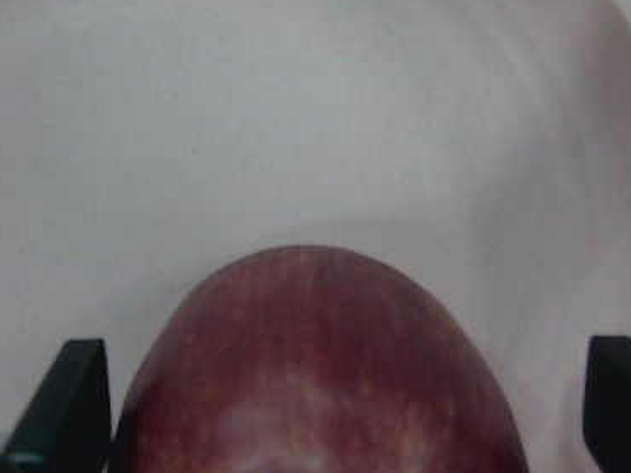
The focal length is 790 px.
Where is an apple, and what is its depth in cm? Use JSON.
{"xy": [316, 426], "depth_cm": 11.9}
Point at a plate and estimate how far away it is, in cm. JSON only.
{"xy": [90, 34], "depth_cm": 15.8}
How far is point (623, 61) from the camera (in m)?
0.133
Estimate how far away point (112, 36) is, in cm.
15.8
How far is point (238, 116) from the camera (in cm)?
16.2
